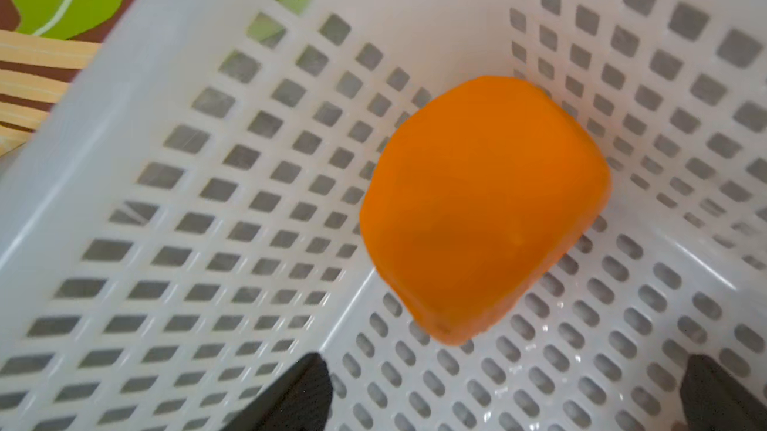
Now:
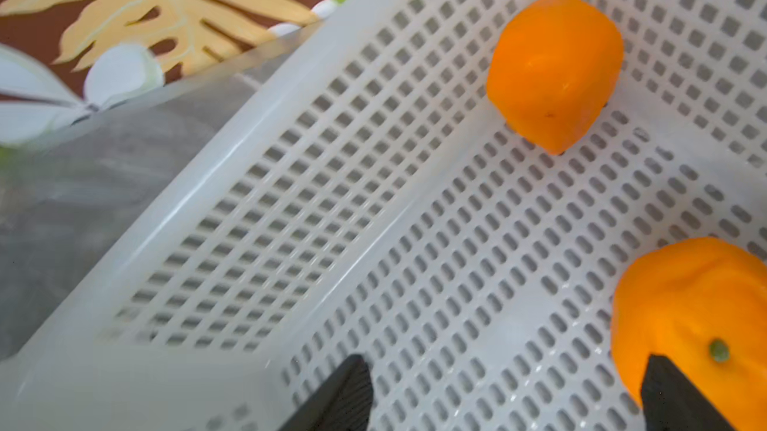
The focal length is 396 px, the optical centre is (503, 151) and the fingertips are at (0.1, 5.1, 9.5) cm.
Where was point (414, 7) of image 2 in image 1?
[210, 109]
